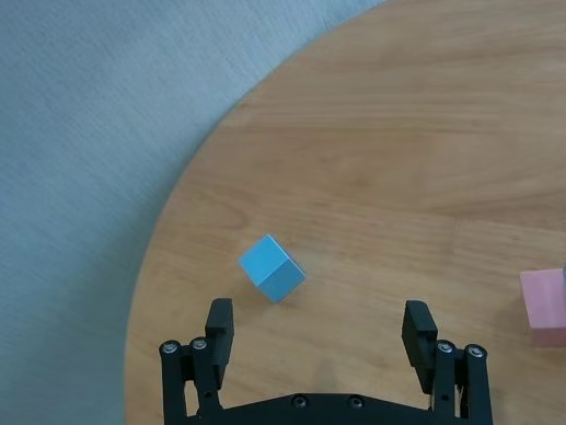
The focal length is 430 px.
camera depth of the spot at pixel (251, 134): 0.439 metres
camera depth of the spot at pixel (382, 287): 0.284 metres
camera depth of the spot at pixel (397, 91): 0.380 metres
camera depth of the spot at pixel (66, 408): 0.581 metres
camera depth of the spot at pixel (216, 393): 0.126 metres
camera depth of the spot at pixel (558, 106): 0.301 metres
